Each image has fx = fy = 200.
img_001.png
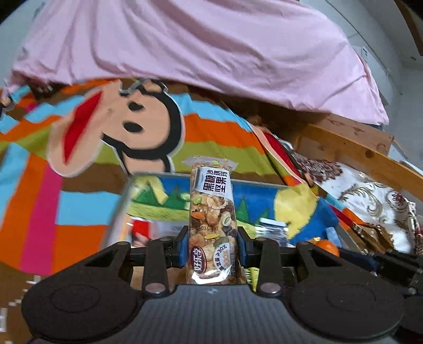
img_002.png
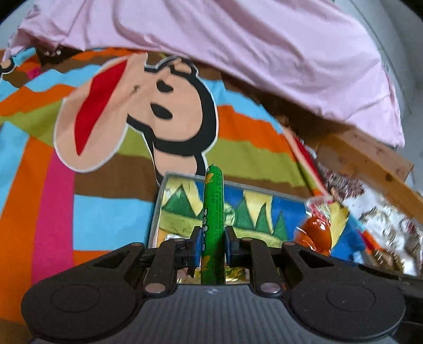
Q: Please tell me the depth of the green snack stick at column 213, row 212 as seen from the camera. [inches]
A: about 5.8 in
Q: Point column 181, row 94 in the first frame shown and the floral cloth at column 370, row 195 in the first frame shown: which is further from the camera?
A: point column 181, row 94 in the first frame shown
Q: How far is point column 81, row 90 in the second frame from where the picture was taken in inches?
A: about 8.3 in
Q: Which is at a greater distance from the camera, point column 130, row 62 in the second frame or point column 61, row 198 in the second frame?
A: point column 130, row 62 in the second frame
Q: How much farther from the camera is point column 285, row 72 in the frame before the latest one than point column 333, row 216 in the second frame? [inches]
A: 8.3 in
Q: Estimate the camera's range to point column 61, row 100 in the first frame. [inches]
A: about 13.9 in
